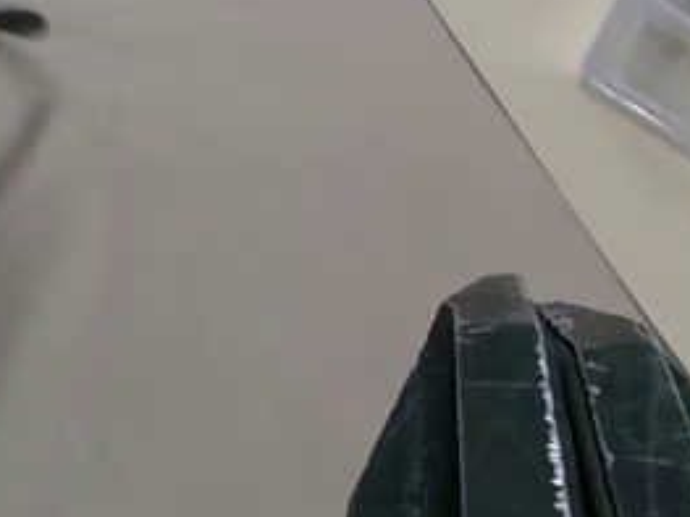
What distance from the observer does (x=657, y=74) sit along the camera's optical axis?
0.363 metres

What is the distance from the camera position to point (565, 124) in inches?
14.20

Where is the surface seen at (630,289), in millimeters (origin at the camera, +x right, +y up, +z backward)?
(88, -10, -312)

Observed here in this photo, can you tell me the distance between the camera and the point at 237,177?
0.961 ft

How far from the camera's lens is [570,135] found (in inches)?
14.03

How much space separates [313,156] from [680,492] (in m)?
0.251

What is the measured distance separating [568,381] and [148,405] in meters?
0.176

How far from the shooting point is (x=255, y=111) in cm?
31.4

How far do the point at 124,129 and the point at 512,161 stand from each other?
0.124 meters

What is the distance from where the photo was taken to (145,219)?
0.894ft

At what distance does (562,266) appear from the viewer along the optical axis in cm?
31.0

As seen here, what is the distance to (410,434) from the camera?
70mm

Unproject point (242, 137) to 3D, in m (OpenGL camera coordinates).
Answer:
(-0.029, 0.035, -0.305)

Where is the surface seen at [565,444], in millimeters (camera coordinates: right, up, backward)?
(14, -12, -66)

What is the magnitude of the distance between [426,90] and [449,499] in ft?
0.966

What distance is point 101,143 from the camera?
11.26 inches

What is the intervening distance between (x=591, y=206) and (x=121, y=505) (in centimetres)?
18.3
